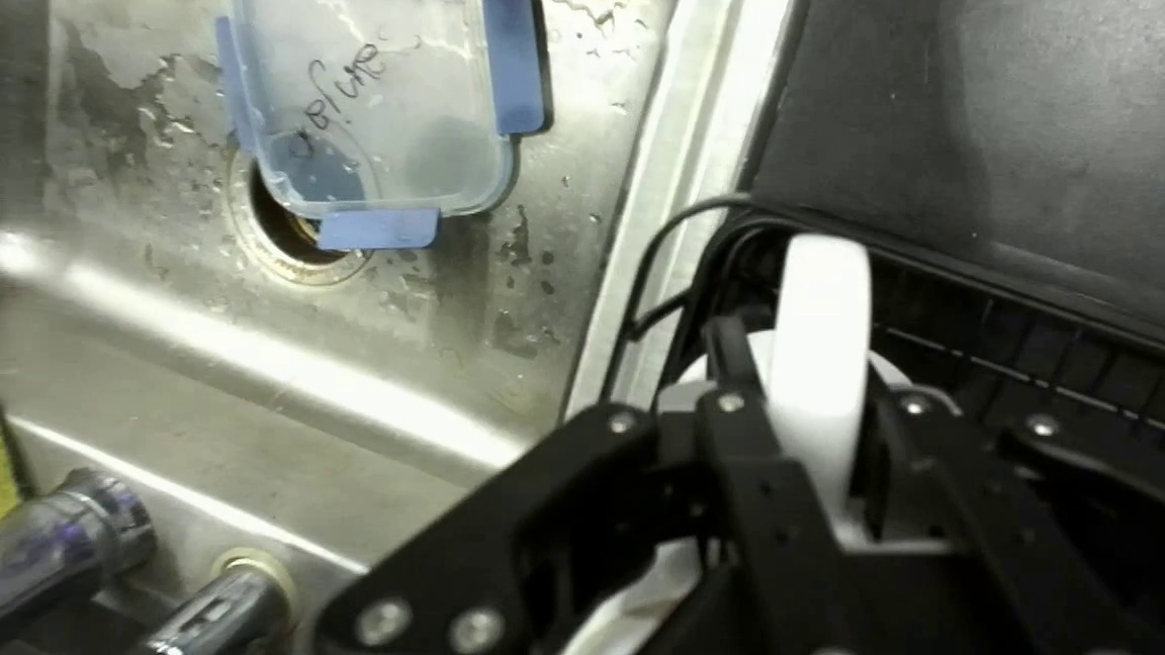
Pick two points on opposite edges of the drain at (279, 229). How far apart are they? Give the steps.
True span ≈ 9.7 cm
Endpoints: (230, 189), (341, 280)
Apparent span = √((341 - 230)² + (280 - 189)²) = 144 px
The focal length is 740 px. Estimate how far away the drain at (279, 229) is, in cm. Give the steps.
Depth = focal length · true span / apparent span = 740 · 9.7 / 144 = 49.8 cm
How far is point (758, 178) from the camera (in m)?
0.288
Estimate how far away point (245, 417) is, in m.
0.471
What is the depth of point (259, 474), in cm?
42.8
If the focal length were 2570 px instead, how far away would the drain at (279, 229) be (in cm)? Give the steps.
Depth = focal length · true span / apparent span = 2570 · 9.7 / 144 = 173.1 cm
